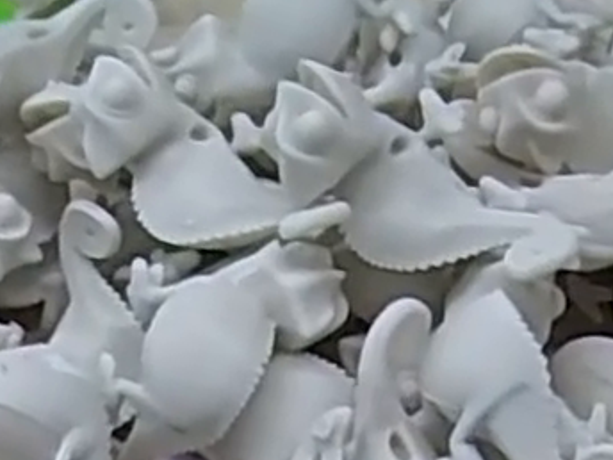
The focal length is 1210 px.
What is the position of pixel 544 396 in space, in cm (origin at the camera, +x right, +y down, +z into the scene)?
(6.5, 4.5, 34.1)

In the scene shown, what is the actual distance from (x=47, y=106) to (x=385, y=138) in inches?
4.88

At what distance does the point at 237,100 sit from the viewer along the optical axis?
16.76 inches

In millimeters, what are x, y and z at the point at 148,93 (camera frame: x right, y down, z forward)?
(-51, -44, 387)

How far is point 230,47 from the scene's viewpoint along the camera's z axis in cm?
42.4

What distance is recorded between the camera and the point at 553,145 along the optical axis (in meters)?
0.40

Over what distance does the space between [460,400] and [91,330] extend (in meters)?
0.13

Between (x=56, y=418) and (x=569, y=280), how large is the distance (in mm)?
190

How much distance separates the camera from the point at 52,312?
1.421 ft

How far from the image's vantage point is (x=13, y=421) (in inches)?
13.52

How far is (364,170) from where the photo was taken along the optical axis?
1.248 feet

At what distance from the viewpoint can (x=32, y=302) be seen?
1.467 ft

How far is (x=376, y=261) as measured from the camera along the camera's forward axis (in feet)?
1.25

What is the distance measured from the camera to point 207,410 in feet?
1.19

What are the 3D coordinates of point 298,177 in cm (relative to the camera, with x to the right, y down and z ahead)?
(-0.3, -1.6, 37.8)

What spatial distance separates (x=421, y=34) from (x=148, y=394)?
16.5cm
